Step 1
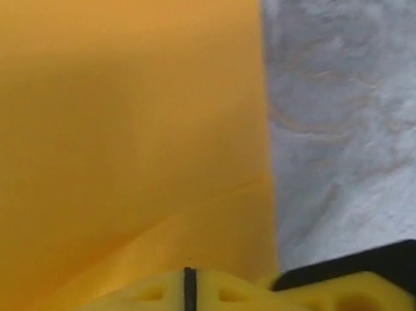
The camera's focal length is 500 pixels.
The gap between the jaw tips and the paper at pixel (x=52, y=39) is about 2.2 inches.
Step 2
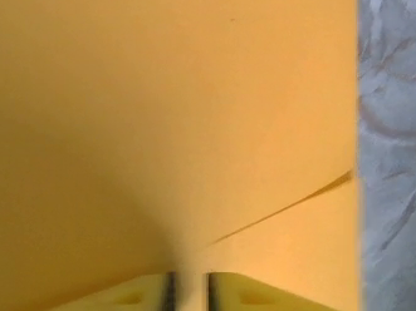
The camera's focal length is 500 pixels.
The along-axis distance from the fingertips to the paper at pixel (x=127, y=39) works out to 0.4 inches.
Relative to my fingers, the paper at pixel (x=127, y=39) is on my left.
